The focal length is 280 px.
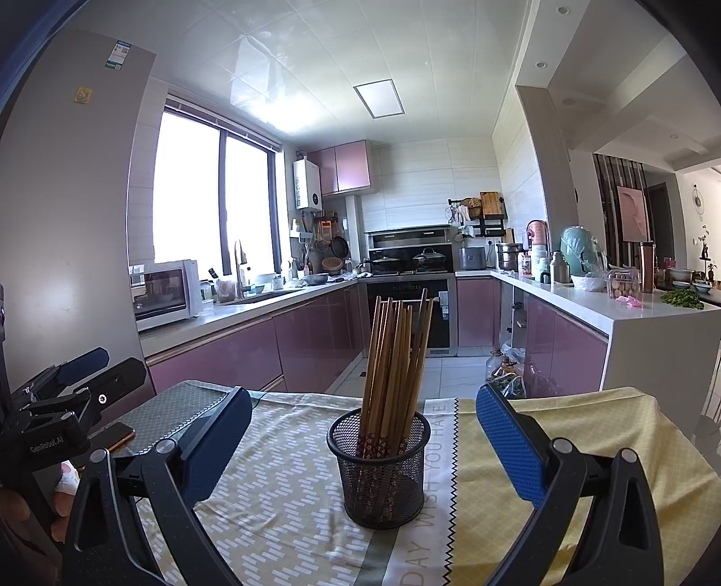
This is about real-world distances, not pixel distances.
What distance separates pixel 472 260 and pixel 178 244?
2347 mm

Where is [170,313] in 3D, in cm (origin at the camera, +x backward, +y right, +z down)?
(-89.6, -74.5, 0.4)

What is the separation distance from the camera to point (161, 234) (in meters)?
1.26

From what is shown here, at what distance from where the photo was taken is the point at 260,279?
1.98 metres

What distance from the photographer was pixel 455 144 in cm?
250.6

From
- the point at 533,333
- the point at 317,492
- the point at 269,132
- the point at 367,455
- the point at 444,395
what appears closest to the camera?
the point at 367,455

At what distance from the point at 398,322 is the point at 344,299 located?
2.08 metres

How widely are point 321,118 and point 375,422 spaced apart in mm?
2554

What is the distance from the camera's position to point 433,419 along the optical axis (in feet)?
1.21

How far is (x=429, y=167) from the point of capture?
2.65 meters

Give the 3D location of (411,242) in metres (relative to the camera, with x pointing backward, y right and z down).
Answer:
(-2.790, 0.521, -0.721)

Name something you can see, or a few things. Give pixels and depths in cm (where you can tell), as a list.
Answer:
- phone (118, 435)
- cup (381, 469): 18.4 cm

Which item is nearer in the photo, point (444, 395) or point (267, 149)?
point (444, 395)

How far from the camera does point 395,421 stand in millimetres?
242

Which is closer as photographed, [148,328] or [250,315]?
[148,328]

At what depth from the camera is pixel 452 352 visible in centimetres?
244.8

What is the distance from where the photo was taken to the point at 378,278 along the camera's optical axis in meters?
2.48

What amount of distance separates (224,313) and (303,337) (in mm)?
594
